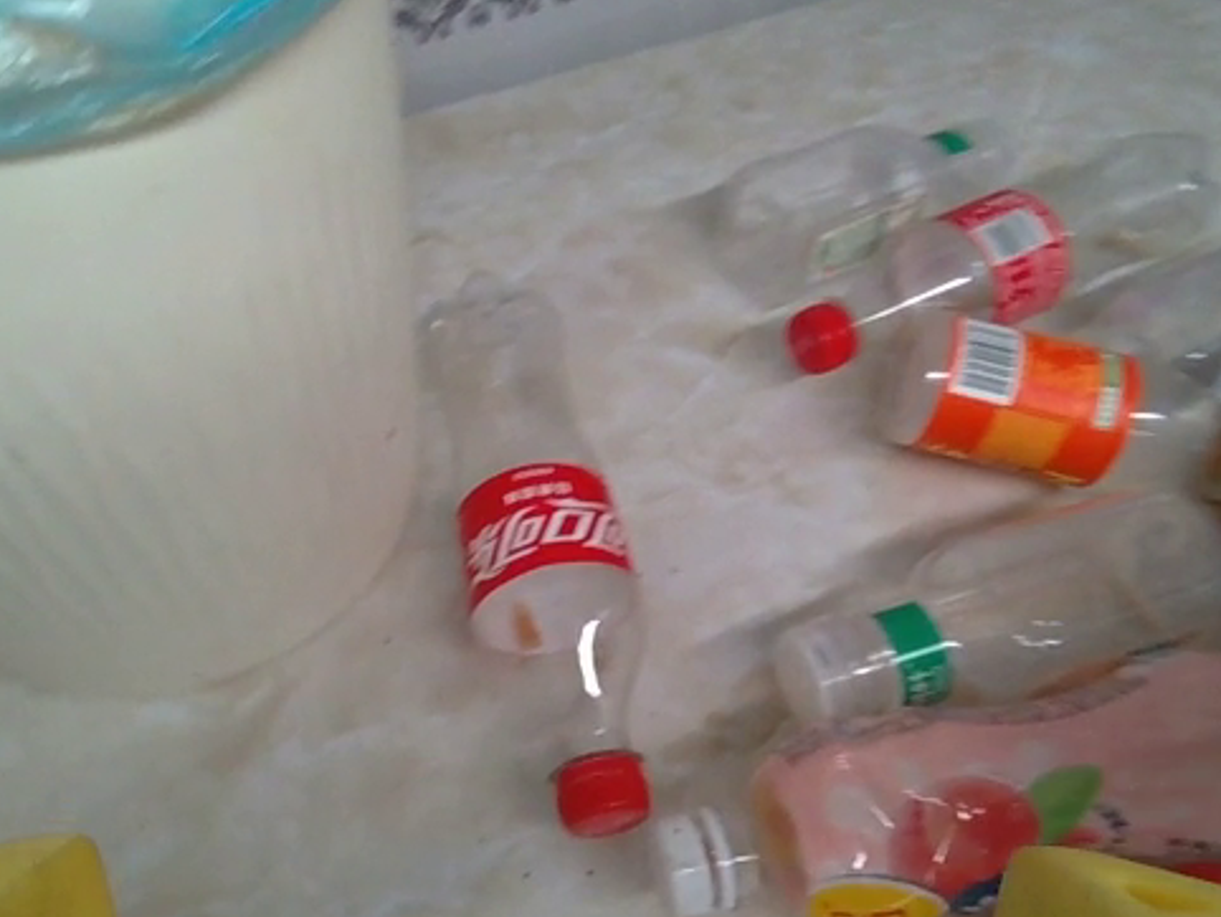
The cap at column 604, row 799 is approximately 3 cm in width.
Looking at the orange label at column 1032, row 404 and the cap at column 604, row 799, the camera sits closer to the cap.
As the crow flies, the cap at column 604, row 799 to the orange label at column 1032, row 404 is 24 cm.
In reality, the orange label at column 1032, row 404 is 7 cm wide.
